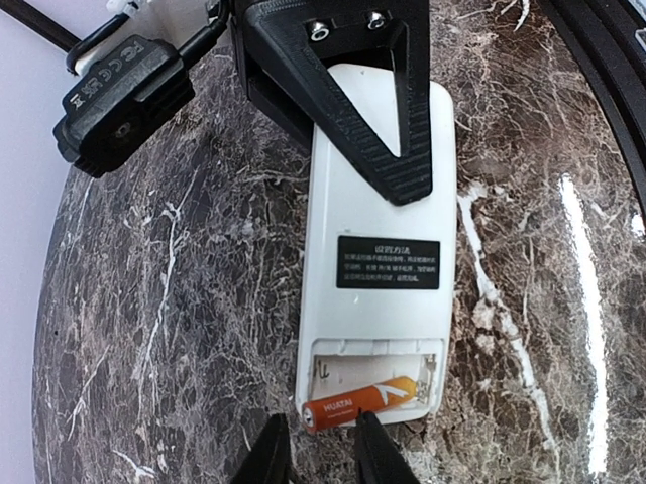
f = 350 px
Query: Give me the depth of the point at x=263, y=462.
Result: approximately 2.6 inches
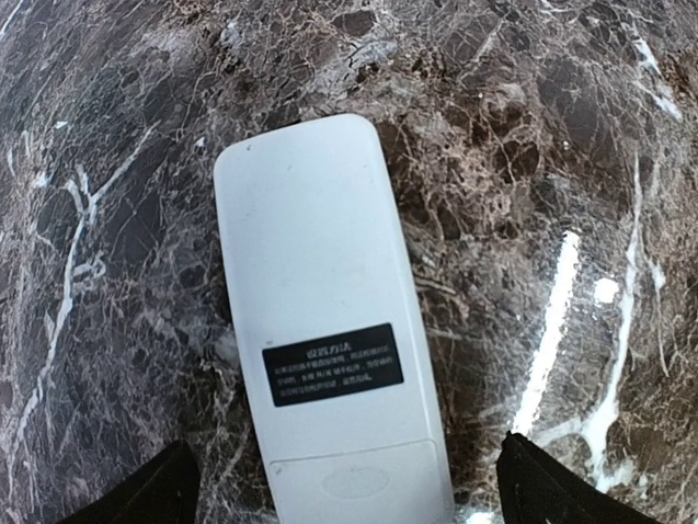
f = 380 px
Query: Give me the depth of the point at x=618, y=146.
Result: approximately 4.5 inches
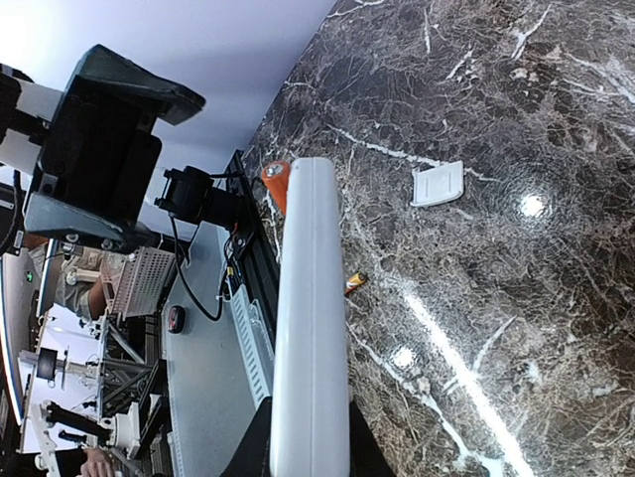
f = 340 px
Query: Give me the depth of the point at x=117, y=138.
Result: approximately 6.5 inches
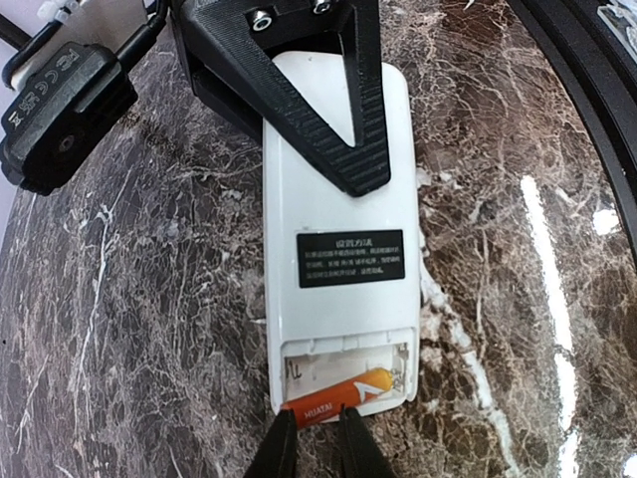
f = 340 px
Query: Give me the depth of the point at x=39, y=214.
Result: approximately 13.4 inches
